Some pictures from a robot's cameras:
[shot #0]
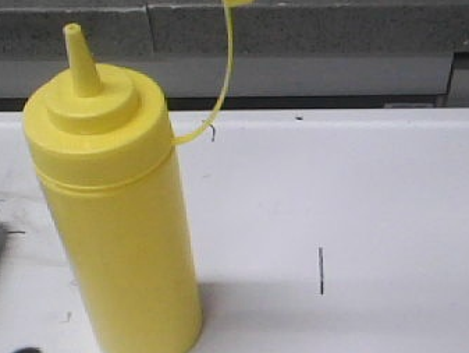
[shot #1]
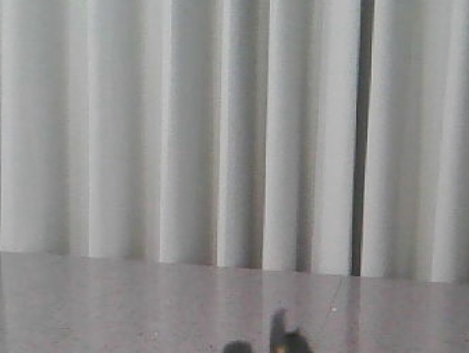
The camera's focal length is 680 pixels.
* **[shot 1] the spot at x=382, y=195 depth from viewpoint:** 112.8 centimetres.
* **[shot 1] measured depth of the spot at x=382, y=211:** 113.2 centimetres.
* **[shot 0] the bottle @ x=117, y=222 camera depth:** 30.0 centimetres.
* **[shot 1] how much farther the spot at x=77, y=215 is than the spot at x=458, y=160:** 21.2 centimetres.
